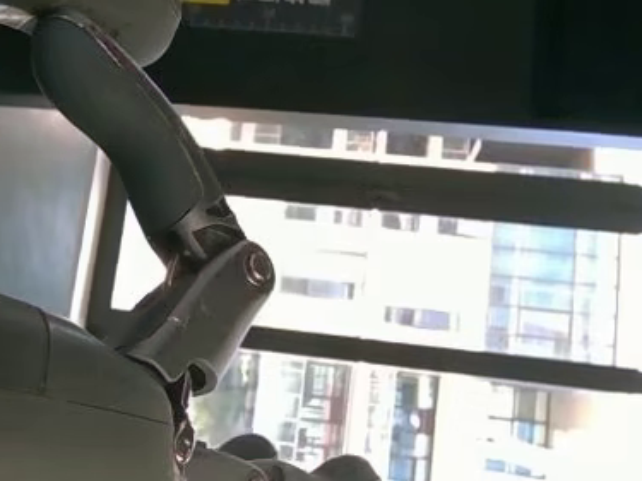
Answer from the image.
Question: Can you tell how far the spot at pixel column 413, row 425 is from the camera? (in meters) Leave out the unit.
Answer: 2.13

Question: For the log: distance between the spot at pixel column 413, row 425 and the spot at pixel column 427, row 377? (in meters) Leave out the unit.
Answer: 0.14

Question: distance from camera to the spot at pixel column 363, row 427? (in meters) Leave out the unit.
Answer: 2.15

